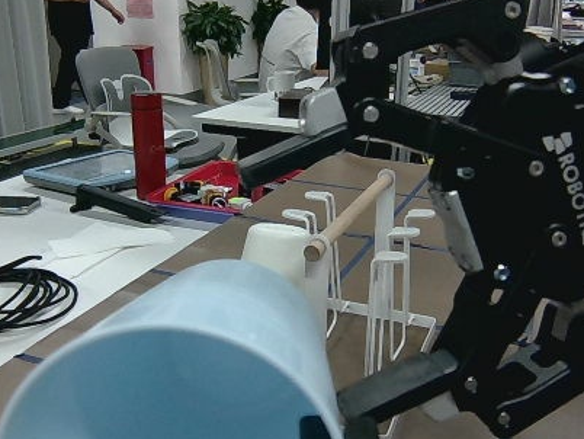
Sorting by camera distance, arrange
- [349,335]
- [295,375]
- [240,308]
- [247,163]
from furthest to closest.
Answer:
[349,335]
[247,163]
[240,308]
[295,375]

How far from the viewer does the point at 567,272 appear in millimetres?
224

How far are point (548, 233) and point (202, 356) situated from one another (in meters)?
0.118

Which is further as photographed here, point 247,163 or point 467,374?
point 467,374

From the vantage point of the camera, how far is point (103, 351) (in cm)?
19.1

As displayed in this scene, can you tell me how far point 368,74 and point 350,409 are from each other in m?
0.111

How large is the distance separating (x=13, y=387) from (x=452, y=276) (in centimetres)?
54.7

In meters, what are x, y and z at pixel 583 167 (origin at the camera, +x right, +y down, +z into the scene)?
(0.095, -0.017, 0.218)

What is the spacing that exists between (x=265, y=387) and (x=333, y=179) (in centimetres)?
112.7

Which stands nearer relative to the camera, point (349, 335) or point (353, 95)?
point (353, 95)

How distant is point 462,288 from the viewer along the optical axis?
233 mm

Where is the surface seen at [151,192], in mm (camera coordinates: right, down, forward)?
(-287, -55, 1380)

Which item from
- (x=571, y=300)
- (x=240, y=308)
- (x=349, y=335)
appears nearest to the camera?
(x=240, y=308)

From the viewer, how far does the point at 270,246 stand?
0.569 m

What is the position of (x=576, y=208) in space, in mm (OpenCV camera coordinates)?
(93, -4, 221)

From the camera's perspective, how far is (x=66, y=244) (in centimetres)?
117.5

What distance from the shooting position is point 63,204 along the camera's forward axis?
4.533ft

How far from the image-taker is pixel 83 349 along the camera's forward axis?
181 mm

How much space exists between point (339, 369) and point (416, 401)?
1.502 ft

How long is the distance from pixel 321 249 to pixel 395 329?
0.839 ft

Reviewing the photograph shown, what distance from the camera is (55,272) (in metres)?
1.064

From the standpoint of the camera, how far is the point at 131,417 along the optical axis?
199 millimetres

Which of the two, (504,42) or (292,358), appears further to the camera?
(504,42)
